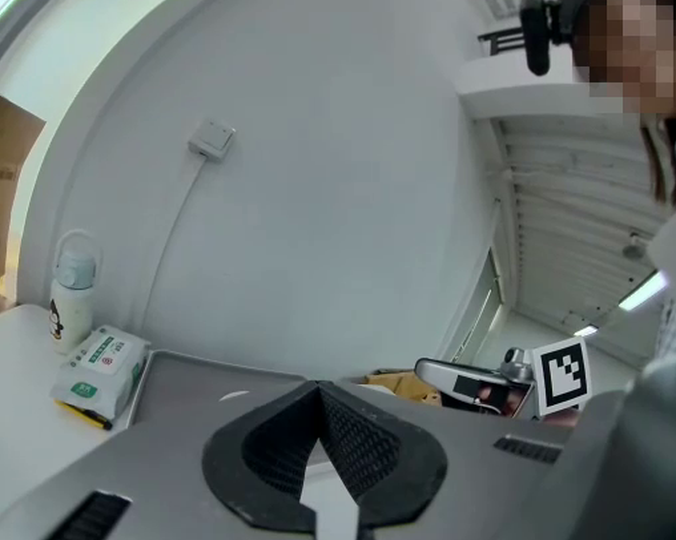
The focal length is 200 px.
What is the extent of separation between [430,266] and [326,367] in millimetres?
774

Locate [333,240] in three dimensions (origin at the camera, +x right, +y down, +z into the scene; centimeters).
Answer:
(-1.5, -9.9, 66.2)

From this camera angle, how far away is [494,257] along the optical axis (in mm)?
2444

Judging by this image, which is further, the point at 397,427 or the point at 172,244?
the point at 172,244

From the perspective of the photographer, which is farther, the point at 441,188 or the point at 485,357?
the point at 485,357

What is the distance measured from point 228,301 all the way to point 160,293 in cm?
18.2

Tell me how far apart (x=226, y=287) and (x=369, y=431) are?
529 mm

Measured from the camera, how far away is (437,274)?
1.178 meters

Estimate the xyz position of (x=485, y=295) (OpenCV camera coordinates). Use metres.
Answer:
(2.319, 0.367, 2.839)

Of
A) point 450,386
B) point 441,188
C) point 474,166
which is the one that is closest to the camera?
point 450,386

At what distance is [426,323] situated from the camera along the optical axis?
4.193 feet

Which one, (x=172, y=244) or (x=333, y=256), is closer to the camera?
(x=172, y=244)

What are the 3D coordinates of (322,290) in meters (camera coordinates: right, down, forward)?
(-0.052, 0.071, 0.685)

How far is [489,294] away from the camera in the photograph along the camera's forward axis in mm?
3005

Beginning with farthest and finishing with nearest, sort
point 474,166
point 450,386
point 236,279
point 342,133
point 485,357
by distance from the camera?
point 485,357 > point 474,166 > point 342,133 > point 236,279 > point 450,386

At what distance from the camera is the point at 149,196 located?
0.329 metres

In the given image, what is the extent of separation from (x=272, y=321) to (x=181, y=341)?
27.7 cm

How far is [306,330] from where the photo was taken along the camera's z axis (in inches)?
27.11

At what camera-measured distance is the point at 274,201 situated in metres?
0.517

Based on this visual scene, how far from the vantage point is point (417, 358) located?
1353 mm

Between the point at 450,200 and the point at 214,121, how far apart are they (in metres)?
1.162

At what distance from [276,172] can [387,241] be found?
51.1 cm

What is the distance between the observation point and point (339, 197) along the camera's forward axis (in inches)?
25.07
